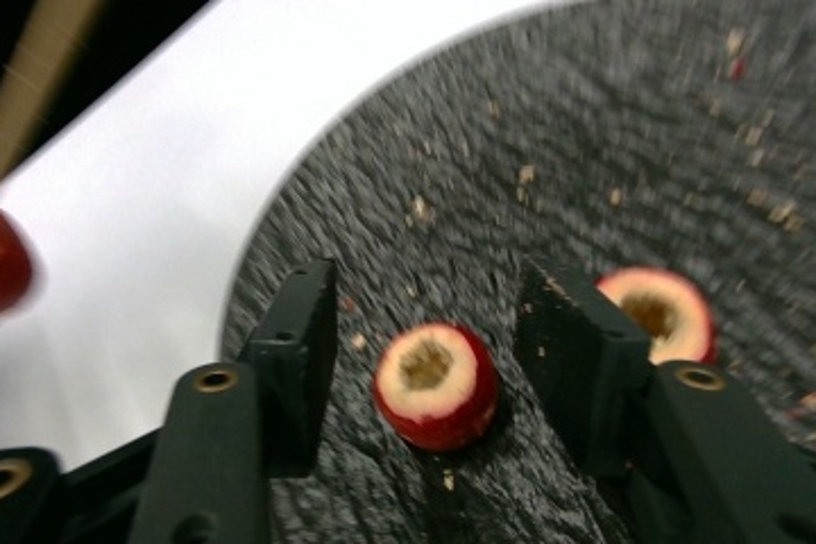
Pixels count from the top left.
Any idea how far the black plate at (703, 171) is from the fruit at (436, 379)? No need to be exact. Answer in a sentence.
The vector from the black plate at (703, 171) to the fruit at (436, 379) has a length of 9cm.
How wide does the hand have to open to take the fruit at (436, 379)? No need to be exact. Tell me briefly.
Width-wise, the fruit at (436, 379) comes in at 3cm.
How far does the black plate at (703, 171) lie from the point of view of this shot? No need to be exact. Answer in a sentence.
The camera is separated from the black plate at (703, 171) by 13cm.
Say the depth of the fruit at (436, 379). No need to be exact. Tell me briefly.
The camera is separated from the fruit at (436, 379) by 12cm.
